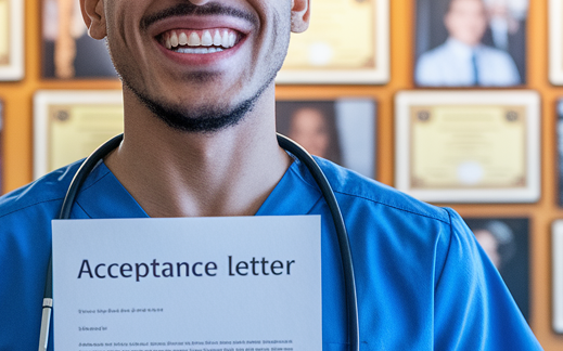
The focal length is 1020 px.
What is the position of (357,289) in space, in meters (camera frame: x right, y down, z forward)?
(0.09, 0.13, 1.16)

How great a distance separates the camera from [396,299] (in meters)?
1.17

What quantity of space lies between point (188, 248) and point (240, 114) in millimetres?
179

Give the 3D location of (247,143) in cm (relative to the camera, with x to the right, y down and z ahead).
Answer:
(-4, -4, 117)

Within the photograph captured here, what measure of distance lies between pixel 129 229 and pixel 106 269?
47 millimetres

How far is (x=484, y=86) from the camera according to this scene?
120 inches

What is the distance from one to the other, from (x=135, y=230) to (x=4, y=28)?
210 cm

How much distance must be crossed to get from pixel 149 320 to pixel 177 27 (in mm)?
315

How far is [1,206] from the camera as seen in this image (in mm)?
1196

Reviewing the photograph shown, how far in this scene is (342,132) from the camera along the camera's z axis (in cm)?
302

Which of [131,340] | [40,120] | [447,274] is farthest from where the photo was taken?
[40,120]

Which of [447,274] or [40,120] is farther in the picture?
[40,120]

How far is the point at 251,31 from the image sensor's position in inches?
44.2

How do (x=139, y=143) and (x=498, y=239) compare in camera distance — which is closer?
(x=139, y=143)

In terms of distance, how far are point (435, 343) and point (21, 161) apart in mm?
2034

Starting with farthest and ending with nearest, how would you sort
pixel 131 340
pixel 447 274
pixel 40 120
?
1. pixel 40 120
2. pixel 447 274
3. pixel 131 340

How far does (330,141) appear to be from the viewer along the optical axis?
9.90ft

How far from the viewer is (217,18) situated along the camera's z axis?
109 centimetres

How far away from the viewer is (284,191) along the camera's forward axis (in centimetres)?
122

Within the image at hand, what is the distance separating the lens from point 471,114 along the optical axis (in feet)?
9.97

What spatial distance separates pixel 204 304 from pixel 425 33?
2149 millimetres

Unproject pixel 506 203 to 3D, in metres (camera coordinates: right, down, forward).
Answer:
(0.66, 0.08, 3.04)
